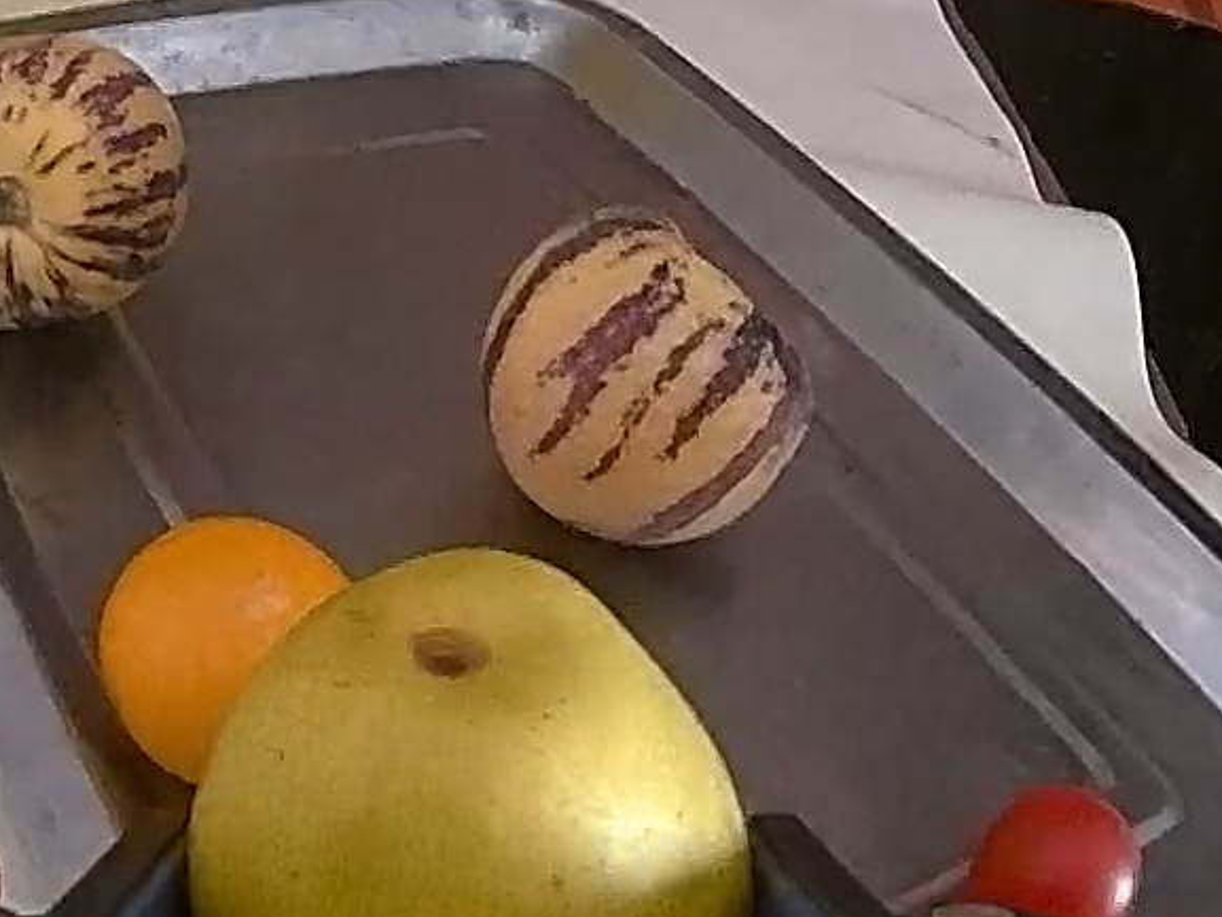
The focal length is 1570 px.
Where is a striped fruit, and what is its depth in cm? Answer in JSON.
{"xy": [649, 399], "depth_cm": 21.6}
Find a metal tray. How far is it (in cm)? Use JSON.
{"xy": [966, 608], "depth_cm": 24.7}
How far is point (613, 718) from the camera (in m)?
0.119
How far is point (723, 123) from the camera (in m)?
0.332
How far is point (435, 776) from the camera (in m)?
0.115
